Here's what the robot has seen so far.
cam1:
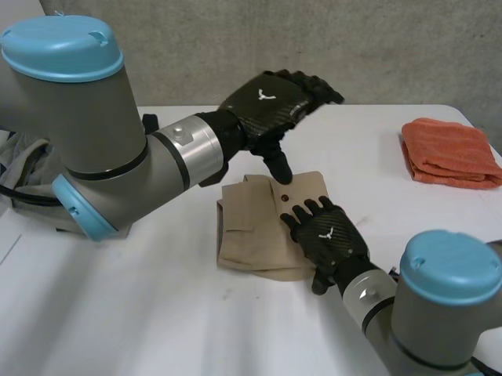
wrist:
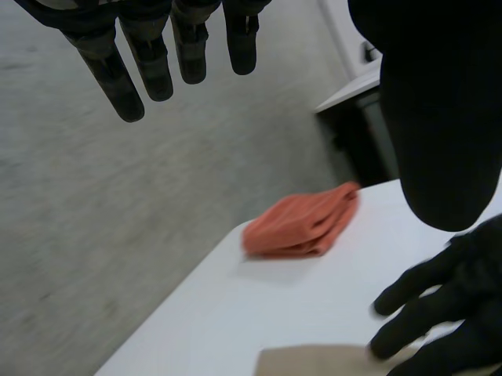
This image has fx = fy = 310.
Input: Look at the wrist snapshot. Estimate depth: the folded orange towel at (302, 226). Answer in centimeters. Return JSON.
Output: {"value_cm": 52.2}
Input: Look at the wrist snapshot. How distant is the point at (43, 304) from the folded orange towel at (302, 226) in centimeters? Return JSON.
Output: {"value_cm": 46.2}
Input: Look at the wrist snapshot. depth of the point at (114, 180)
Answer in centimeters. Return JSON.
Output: {"value_cm": 68.3}
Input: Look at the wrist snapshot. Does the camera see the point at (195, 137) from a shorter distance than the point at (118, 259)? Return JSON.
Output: {"value": false}
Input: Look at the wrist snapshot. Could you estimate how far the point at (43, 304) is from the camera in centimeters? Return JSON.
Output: {"value_cm": 52.2}
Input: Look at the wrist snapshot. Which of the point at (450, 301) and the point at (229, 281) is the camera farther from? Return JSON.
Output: {"value": "point at (229, 281)"}
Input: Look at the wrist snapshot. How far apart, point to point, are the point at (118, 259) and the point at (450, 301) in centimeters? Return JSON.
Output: {"value_cm": 60.9}
